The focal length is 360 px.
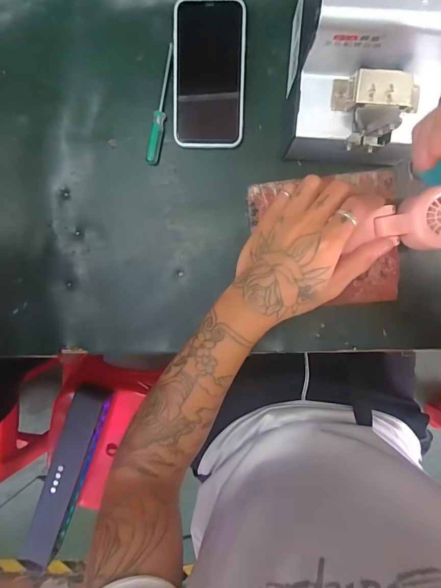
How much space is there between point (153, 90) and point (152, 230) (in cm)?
15.1

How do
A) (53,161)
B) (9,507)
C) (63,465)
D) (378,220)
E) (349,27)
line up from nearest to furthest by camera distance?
(349,27) → (378,220) → (53,161) → (63,465) → (9,507)

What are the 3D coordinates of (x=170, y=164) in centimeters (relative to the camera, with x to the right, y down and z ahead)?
(-5.6, -14.4, 40.2)

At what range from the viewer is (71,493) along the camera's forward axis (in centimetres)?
70.4

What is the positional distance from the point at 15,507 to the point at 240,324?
138.2cm

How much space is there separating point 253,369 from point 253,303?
32.1cm

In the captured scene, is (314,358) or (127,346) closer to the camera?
(127,346)

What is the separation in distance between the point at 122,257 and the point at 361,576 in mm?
373

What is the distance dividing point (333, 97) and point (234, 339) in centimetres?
23.2

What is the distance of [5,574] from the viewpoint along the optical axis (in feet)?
3.834

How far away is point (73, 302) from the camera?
0.426 meters

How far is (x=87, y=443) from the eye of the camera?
0.694 meters

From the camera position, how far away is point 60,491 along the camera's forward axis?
69.7 centimetres

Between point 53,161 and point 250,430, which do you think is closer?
point 53,161

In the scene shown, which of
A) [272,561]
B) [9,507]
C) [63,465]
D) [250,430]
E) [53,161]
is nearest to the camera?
[272,561]

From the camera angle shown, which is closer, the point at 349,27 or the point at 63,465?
the point at 349,27

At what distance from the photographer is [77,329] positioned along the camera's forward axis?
0.430 metres

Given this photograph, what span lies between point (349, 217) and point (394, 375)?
0.350 metres

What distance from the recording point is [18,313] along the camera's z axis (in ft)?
1.399

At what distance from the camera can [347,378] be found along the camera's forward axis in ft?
1.717

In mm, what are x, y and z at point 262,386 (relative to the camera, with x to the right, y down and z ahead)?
(73, 163, 636)

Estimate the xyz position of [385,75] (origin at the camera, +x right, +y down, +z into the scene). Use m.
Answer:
(0.131, -0.174, 0.286)

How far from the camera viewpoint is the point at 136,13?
1.255ft
